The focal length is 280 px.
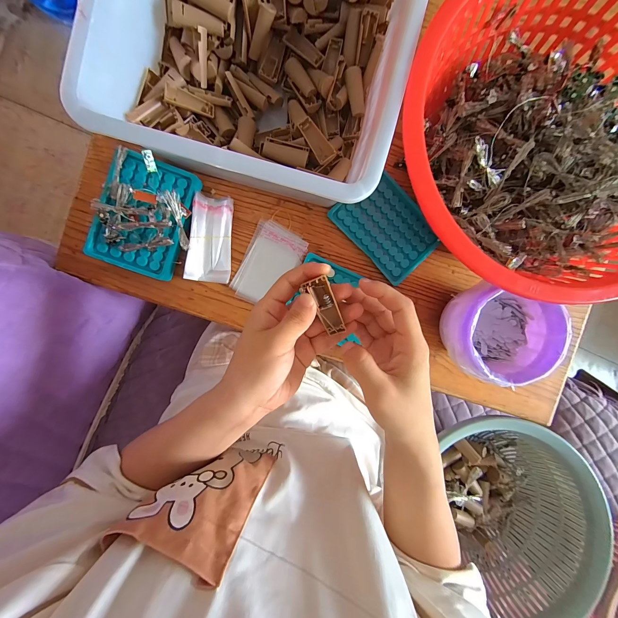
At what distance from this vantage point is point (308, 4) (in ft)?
0.945

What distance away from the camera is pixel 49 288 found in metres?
0.303

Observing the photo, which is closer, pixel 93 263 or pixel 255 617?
pixel 255 617

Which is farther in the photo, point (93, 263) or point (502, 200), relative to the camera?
point (93, 263)

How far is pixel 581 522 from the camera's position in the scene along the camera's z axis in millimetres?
392

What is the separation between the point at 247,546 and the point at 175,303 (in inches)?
10.73

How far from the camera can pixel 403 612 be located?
193 mm

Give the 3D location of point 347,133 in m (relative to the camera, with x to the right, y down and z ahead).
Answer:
(0.046, -0.209, 0.328)

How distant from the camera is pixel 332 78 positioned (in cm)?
30.7

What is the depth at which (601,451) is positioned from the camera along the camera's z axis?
493mm

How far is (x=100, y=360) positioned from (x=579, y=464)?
688 millimetres

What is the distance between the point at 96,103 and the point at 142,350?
1.131 ft

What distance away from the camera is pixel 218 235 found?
0.348 metres

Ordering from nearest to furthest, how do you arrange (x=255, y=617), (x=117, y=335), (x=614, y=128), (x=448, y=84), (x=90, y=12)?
(x=255, y=617) < (x=90, y=12) < (x=614, y=128) < (x=448, y=84) < (x=117, y=335)

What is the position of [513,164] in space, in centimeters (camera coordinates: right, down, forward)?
(21.2, -15.0, 28.6)

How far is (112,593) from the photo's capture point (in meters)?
0.162

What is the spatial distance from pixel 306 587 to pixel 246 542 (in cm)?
5.2

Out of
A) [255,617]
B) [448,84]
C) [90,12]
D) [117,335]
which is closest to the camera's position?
[255,617]

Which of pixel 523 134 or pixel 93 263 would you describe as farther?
pixel 93 263

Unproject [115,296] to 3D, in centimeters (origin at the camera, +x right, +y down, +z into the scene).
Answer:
(-27.6, -1.8, 39.2)

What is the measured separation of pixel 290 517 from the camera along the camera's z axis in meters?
0.236

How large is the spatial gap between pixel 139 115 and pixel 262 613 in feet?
1.446

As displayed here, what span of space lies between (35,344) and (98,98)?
26.0 cm
